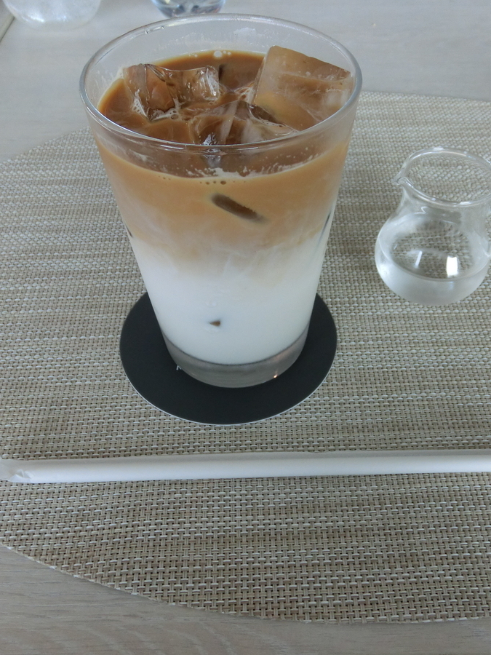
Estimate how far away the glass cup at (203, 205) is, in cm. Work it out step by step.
Edge pixels: (222, 14), (222, 387)
Physical span ≈ 14.1 cm
Apparent span = 387 - 14 = 373 px
Focal length ≈ 630 px
Depth = focal length · physical span / apparent span = 630 · 14.1 / 373 = 23.8 cm
